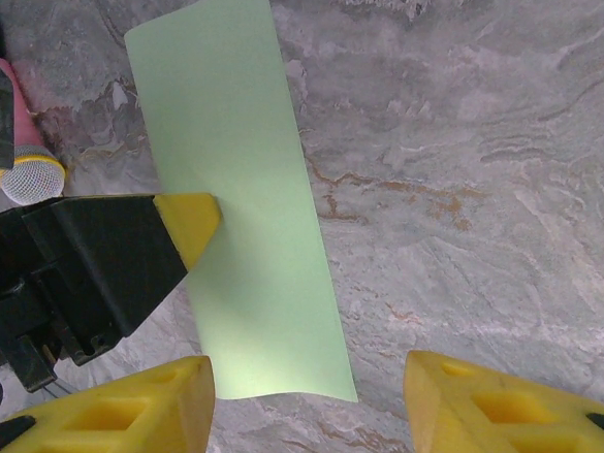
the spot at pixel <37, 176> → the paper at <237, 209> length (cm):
24
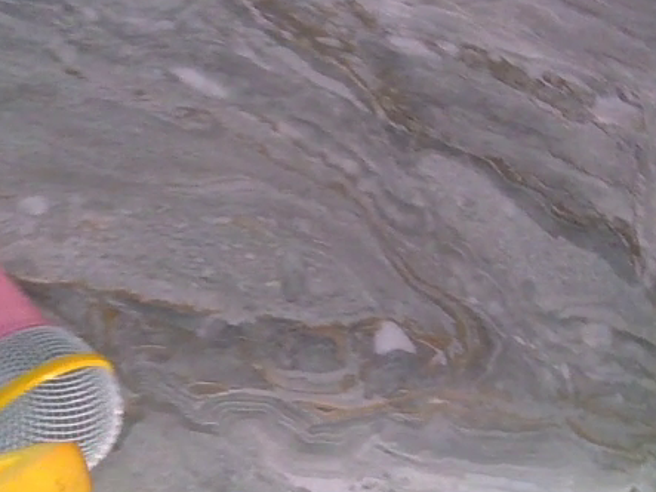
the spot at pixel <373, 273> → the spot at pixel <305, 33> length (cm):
17
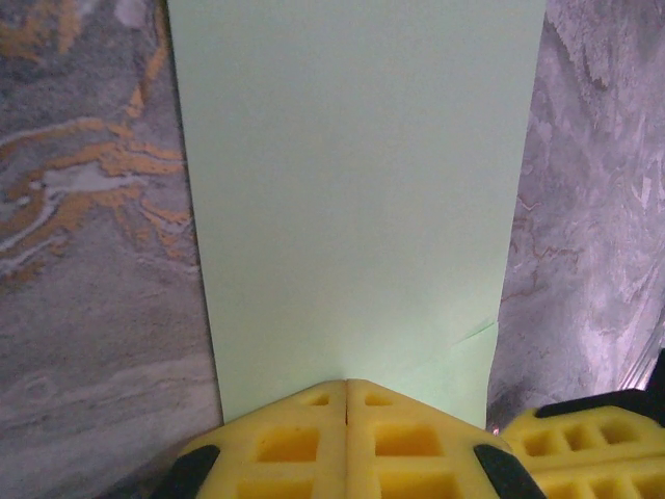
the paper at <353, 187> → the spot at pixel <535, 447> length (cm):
12
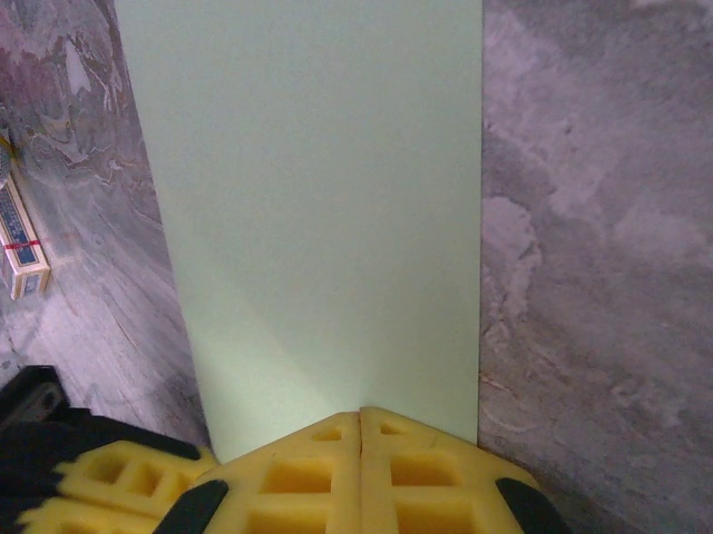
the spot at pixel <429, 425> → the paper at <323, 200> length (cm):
5
